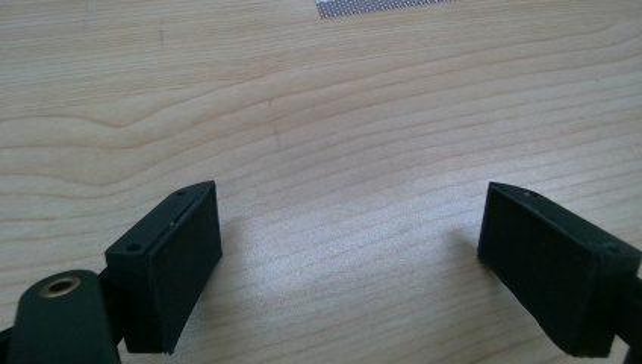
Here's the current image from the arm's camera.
### Could you estimate how far the spot at (585,284) is from the camera? (Unit: cm) Round it. Don't use digits.
Six centimetres

### Could you estimate how far the spot at (586,311) is from the camera? (Unit: cm) Round it. Don't use digits.
Six centimetres

### Could you estimate how far the spot at (11,255) is from the camera? (Unit: cm) Round it. Don't use digits.
Ten centimetres

### Could you estimate how far the spot at (306,72) is from the camera? (Unit: cm) Round it. Don't use digits.
Fourteen centimetres

### Could you estimate how far the spot at (43,128) is from the camera? (Unit: cm) Round it. Don't use digits.
Thirteen centimetres

### Could you estimate how far the spot at (610,229) is from the camera? (Unit: cm) Round it. Don't use digits.
Eleven centimetres

### I need the actual distance from the spot at (585,284) to the spot at (492,210), not the on-screen one. (Unit: cm) Round it. Don't use digits.
Three centimetres

### If I'm looking through this camera, how far away is the spot at (492,210)? (Unit: cm) Round it. Don't use digits.
Nine centimetres

